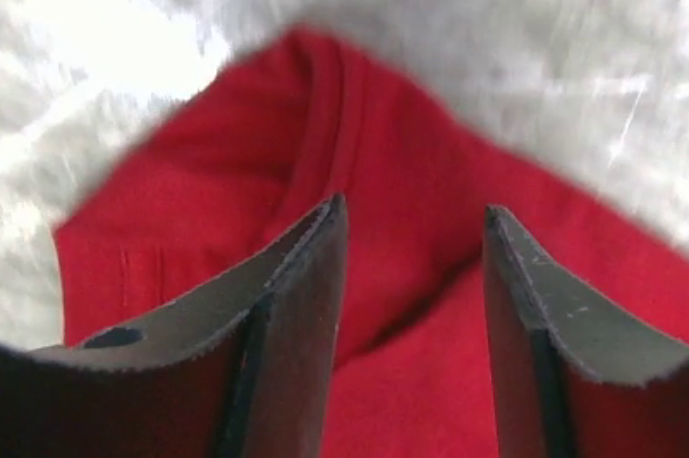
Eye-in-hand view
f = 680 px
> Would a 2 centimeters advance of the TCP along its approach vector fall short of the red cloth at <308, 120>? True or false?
true
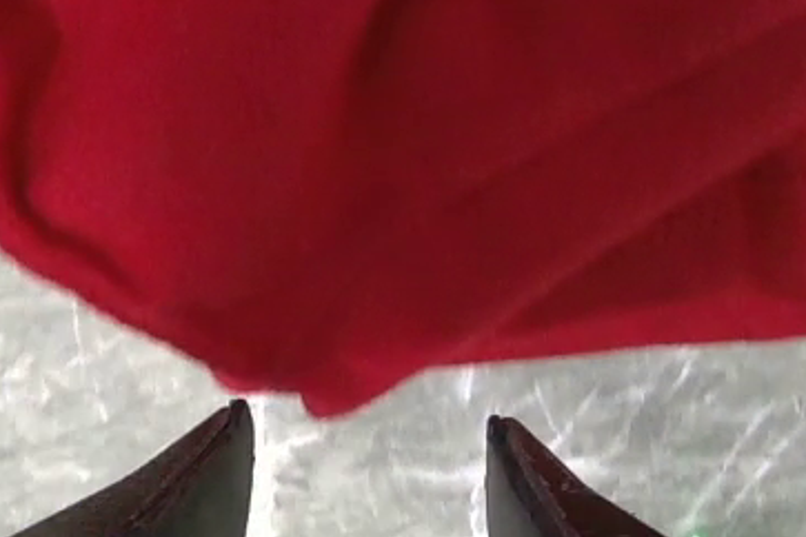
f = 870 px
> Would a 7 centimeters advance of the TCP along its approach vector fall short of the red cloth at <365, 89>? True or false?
false
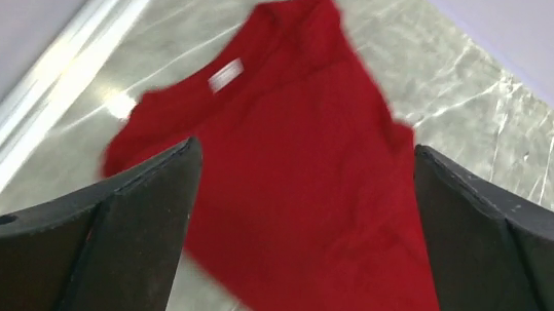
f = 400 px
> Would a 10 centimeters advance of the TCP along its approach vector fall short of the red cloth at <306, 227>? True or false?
false
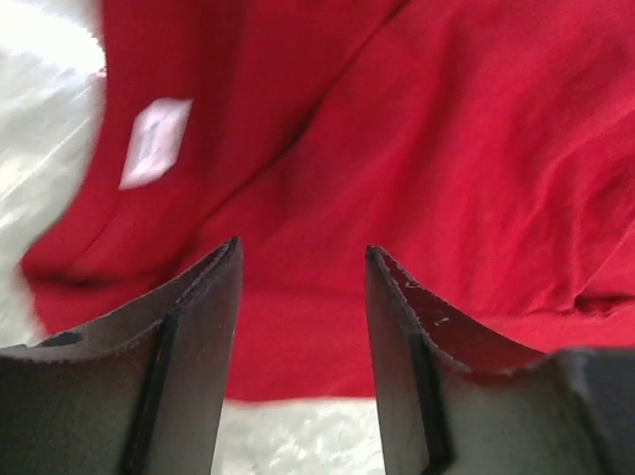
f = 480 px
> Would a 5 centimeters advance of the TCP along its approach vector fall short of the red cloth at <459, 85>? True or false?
true
